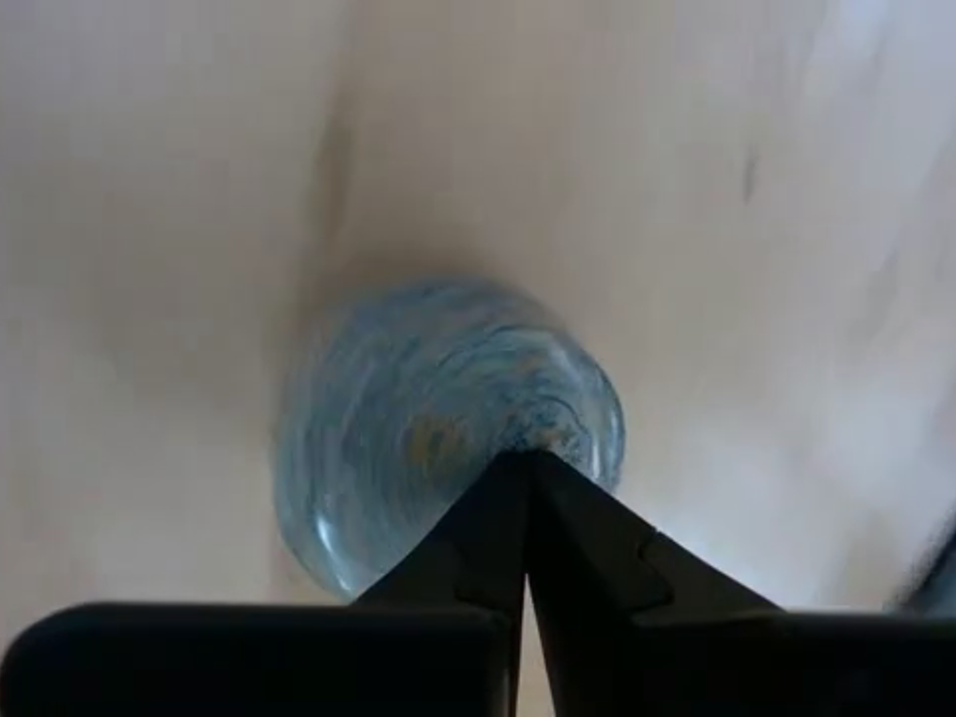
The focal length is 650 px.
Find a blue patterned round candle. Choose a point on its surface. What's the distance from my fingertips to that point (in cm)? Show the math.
Where the fingertips would meet: pixel (517, 478), depth: about 11.0 cm
Blue patterned round candle: pixel (445, 377), depth: about 10.4 cm
Forward = object depth - fingertip depth = 10.4 - 11.0 = -0.6 cm
Right of the fingertips: about -1.2 cm
Down from the fingertips: about -1.7 cm
Total distance = sqrt(forward^2 + right^2 + down^2) = sqrt((-0.6)^2 + (-1.2)^2 + (-1.7)^2) = 2.2 cm
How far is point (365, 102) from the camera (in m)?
0.097
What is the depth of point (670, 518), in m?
0.157
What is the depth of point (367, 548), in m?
0.112
